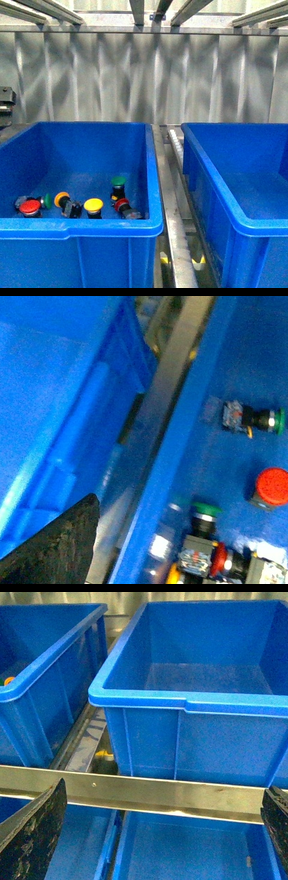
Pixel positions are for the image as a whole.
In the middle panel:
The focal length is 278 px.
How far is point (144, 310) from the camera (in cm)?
45.5
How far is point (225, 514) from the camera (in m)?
0.323
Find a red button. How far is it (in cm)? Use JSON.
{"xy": [273, 485], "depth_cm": 26.2}
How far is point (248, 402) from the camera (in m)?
0.370
